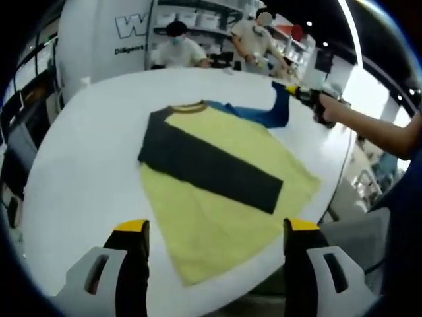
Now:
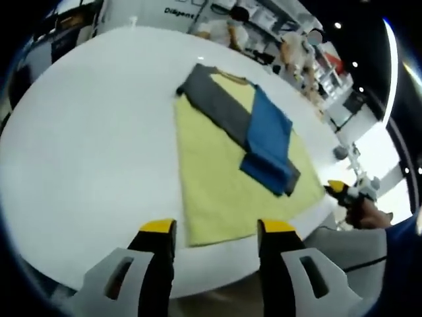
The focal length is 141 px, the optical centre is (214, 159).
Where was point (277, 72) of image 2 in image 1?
[240, 69]
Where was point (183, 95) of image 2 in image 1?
[144, 163]
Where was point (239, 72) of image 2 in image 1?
[197, 94]
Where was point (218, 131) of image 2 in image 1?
[184, 185]
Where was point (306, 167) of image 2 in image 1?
[291, 168]
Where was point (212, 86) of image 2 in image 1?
[170, 134]
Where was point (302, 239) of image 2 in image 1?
hidden
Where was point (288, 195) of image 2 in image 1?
[272, 213]
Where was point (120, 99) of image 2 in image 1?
[99, 188]
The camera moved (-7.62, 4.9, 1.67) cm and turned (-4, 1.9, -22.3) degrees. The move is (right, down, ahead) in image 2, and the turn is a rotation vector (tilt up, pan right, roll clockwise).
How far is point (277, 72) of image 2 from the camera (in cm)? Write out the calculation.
Match in image 1: (240, 69)
Lens distortion: too large to triangulate
Estimated depth ≈ 120.9 cm
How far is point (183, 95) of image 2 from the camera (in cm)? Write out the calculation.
Match in image 1: (144, 163)
Lens distortion: too large to triangulate
Estimated depth ≈ 22.3 cm
